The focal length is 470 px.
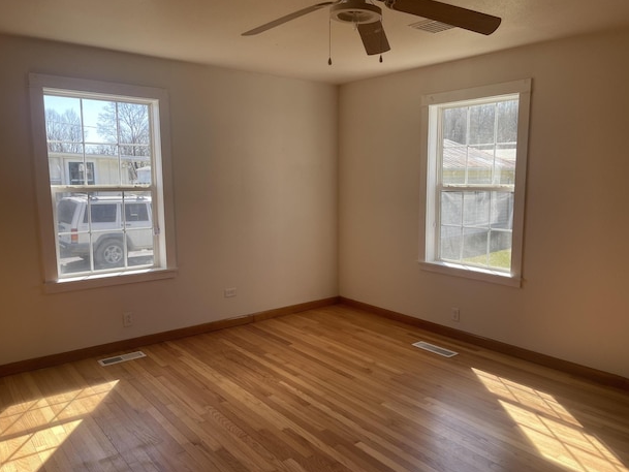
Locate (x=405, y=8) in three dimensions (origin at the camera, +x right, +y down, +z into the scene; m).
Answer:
(0.39, -0.98, 2.03)

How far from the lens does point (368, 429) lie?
275cm

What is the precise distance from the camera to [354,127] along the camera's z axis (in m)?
5.07

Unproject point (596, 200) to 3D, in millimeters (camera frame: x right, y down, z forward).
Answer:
(1984, -247, 3303)

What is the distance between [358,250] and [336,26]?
104 inches

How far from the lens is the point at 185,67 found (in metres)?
4.17

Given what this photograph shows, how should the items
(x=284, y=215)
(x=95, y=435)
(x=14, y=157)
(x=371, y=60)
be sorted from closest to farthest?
(x=95, y=435), (x=14, y=157), (x=371, y=60), (x=284, y=215)

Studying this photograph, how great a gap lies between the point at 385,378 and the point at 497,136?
2167mm

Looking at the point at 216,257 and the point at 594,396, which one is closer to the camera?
the point at 594,396

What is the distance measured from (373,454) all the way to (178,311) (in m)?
2.46

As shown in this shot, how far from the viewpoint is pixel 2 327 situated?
349 centimetres

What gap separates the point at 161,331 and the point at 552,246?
131 inches

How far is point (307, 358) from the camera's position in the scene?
3.84 meters

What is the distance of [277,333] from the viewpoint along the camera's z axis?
14.7 ft

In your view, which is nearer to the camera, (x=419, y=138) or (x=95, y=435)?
(x=95, y=435)

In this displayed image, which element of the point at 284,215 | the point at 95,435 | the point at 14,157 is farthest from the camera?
the point at 284,215

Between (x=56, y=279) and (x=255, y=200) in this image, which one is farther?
(x=255, y=200)

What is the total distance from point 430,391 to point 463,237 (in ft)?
5.21

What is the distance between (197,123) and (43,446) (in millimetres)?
2770

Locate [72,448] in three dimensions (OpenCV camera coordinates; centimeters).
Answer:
(-131, 115, 257)

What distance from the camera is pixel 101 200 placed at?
390 centimetres

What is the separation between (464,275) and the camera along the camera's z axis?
4162mm

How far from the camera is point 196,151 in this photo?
4.28 meters
